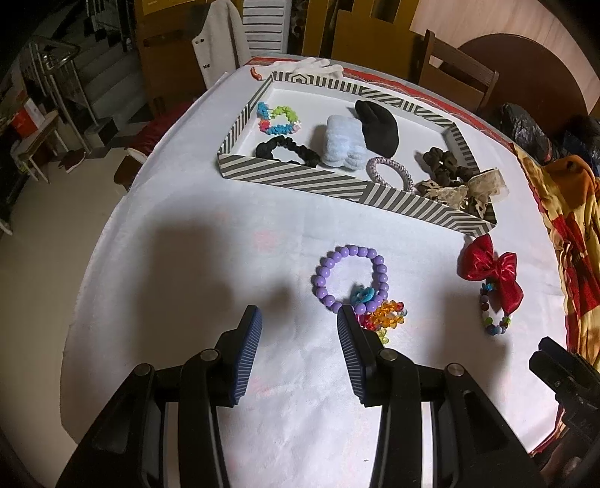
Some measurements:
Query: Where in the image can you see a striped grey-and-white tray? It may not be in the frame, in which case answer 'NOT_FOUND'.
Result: x=300, y=179
